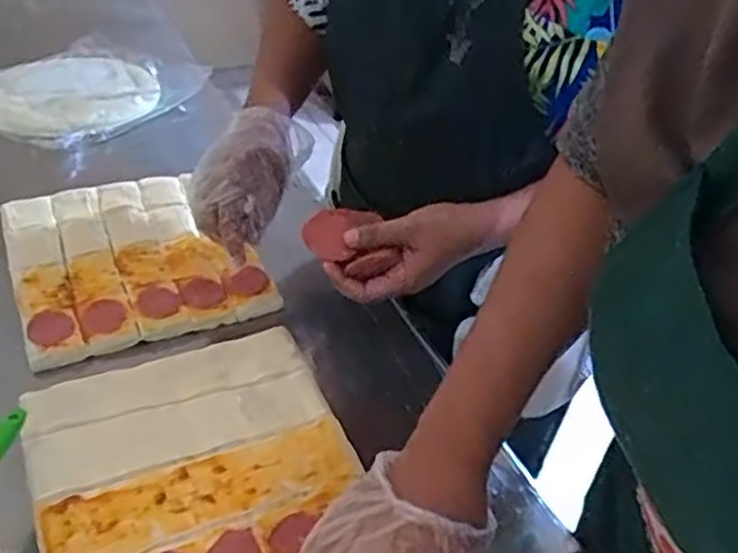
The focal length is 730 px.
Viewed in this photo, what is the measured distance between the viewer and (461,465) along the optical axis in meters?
0.433

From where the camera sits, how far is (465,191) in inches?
25.79

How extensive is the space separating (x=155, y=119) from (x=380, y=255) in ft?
2.408

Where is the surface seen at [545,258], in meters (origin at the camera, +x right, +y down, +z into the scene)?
(0.109, -0.011, 0.449)

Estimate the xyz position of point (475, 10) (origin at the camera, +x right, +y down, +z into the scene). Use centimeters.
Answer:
(8.6, -21.5, 58.7)

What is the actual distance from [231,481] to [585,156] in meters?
0.372

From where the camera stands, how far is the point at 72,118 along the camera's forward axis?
110.1 cm

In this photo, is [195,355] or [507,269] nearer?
[507,269]

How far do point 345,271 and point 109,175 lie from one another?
2.242 ft

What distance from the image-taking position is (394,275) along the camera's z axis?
603 millimetres

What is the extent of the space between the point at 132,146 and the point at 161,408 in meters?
0.639

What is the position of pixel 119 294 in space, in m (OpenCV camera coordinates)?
(-0.253, 0.018, 0.736)

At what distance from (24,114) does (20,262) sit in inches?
18.00

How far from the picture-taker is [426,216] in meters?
0.602

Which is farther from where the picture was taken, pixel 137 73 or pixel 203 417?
pixel 137 73

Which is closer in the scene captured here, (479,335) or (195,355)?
(479,335)

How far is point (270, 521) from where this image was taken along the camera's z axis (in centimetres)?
56.4

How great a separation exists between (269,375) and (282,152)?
21.2 centimetres

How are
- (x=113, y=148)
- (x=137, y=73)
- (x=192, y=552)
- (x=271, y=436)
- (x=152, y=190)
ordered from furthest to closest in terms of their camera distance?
1. (x=137, y=73)
2. (x=113, y=148)
3. (x=152, y=190)
4. (x=271, y=436)
5. (x=192, y=552)

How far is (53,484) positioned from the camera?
1.861ft

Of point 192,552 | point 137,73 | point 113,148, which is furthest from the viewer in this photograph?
point 137,73

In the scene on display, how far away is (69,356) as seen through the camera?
2.250 ft

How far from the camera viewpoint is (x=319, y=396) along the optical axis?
0.668 meters
